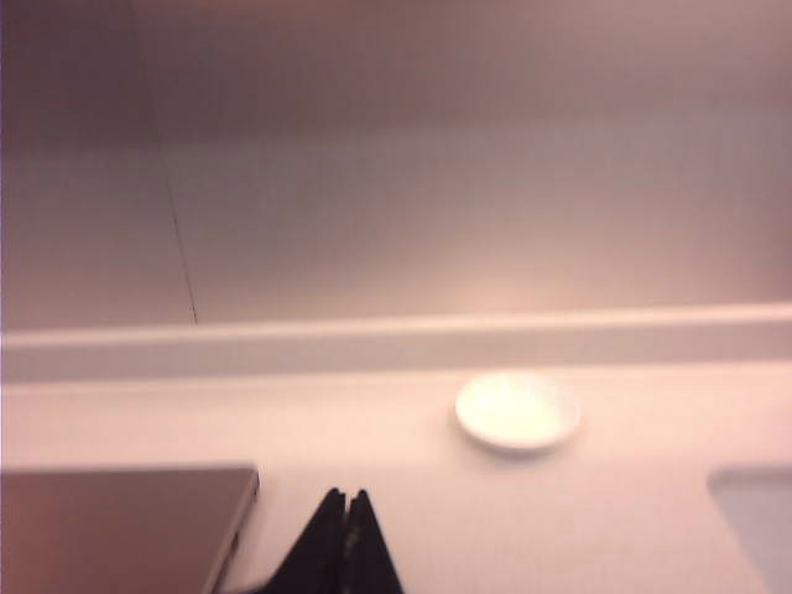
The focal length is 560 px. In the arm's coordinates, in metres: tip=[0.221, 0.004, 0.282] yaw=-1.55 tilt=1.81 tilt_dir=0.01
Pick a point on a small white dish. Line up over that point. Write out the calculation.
Small white dish: at (519, 412)
Where the gripper would land: below the picture
Gap right in the picture ≈ 0.092 m
Gap up in the picture ≈ 0.359 m
Picture right, in the arm's axes = (cos(yaw), sin(yaw)) = (cos(-1.55), sin(-1.55)) = (0.021, -1.000)
Picture up, in the arm's axes = (-sin(yaw), cos(yaw)) = (1.000, 0.021)
Move = gap right · picture right + gap up · picture up = 0.092 · (0.021, -1.000) + 0.359 · (1.000, 0.021) = (0.361, -0.084) m
Target = tip + move = (0.221, 0.004) + (0.361, -0.084) = (0.582, -0.080) m
Length of the move = √(0.361² + (-0.084)²) = 0.371 m
Already lined up (within 0.02 m)? 0.371 ≥ 0.02, so no
